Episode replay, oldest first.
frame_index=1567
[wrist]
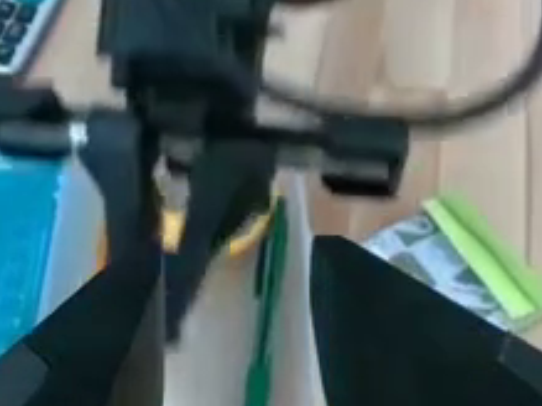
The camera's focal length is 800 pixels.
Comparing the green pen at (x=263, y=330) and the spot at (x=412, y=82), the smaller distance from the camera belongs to the green pen at (x=263, y=330).
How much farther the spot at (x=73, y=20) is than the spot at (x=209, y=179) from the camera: 26.2 cm.
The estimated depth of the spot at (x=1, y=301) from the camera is 43.2 cm.
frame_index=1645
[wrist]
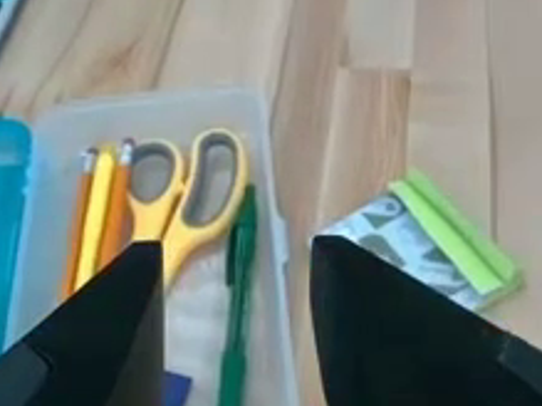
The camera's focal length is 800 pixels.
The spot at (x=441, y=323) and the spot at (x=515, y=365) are 1.0 cm apart.
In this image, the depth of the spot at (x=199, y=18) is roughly 55.1 cm.
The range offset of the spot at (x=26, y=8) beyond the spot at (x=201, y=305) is 16.8 cm.
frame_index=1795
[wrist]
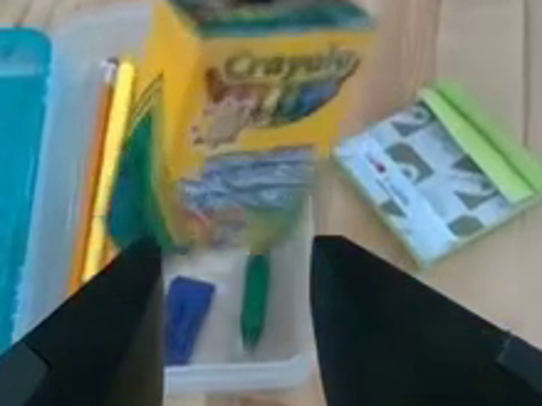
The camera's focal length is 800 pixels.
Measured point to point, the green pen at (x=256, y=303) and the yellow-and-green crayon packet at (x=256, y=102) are 11.7 cm apart.
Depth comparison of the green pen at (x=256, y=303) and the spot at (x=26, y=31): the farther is the spot at (x=26, y=31).
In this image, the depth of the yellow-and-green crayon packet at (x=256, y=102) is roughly 28.1 cm.
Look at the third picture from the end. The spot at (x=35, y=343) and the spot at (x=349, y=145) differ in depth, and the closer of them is the spot at (x=35, y=343).
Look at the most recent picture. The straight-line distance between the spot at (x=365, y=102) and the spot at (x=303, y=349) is 14.5 cm.
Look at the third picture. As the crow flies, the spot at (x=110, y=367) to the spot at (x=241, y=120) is 22.4 cm.
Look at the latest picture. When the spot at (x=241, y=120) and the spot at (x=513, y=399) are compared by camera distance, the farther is the spot at (x=241, y=120).
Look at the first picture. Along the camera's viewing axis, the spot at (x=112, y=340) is 7.4 cm out.
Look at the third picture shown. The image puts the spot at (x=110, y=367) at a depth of 6.8 cm.
